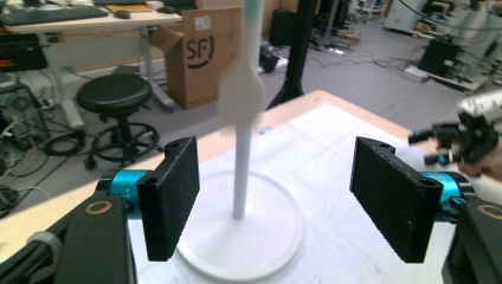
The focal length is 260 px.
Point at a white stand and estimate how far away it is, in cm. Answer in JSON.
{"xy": [237, 250], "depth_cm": 36.4}
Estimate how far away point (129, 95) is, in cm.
111.3
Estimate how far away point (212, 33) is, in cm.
171.1
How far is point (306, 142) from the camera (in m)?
0.61
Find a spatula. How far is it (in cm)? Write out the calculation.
Location: (240, 91)
Edges: (219, 109), (262, 109)
Size in pixels = 262 - 219 = 43 px
True size ≈ 4.9 cm
Depth = focal length * true size / size in pixels = 260 * 4.9 / 43 = 29.6 cm
